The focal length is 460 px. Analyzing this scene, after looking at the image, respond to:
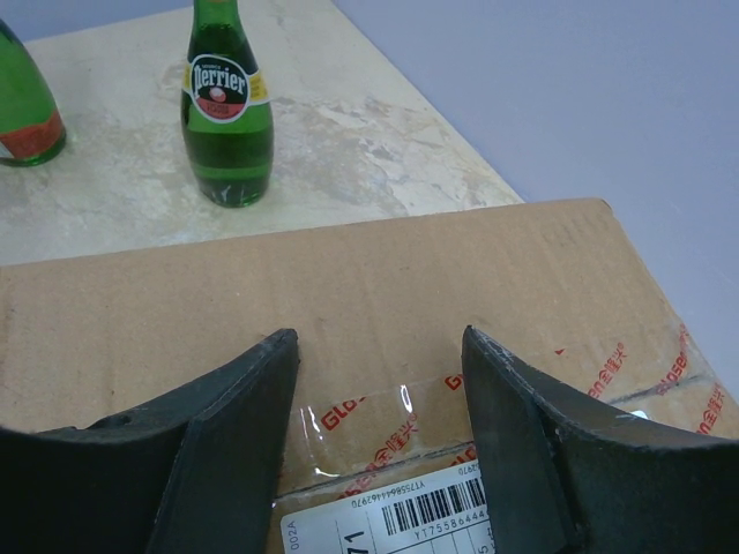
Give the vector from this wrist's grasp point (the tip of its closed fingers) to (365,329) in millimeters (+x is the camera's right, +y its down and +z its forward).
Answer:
(-3, -3, 5)

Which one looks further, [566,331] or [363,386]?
[566,331]

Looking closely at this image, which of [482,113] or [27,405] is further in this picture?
[482,113]

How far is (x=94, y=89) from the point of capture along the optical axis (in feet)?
1.373

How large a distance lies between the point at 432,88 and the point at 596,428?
0.484 m

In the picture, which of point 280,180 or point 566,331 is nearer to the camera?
point 566,331

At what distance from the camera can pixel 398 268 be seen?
6.65 inches

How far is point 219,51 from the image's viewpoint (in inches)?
10.83

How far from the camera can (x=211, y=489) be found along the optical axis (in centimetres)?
7.6

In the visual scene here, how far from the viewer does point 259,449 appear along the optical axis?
0.106 meters

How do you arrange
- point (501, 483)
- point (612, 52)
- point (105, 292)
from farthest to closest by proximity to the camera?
point (612, 52)
point (105, 292)
point (501, 483)

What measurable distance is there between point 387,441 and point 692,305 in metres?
0.356

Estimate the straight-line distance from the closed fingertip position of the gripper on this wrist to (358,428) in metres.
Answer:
0.029

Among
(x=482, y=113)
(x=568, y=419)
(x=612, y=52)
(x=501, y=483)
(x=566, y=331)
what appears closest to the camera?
(x=568, y=419)

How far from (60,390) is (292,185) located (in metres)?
0.309

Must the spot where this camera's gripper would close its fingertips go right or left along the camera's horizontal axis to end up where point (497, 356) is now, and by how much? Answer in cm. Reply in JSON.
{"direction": "right", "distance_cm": 3.1}

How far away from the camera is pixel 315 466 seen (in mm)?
130

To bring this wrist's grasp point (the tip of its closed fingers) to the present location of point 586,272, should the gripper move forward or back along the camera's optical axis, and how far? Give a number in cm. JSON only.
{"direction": "forward", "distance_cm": 3.3}

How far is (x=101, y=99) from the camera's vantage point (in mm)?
414

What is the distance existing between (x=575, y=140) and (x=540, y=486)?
383 mm

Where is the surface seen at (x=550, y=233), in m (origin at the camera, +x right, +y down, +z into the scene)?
(0.072, -0.021, 0.190)

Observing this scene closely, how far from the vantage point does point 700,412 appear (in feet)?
0.502

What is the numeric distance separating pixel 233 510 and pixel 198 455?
26 mm

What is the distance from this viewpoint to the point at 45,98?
1.136 feet

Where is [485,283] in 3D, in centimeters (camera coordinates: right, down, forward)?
(4.0, 0.0, 17.2)

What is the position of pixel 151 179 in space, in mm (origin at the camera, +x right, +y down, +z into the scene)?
(-194, -90, 386)
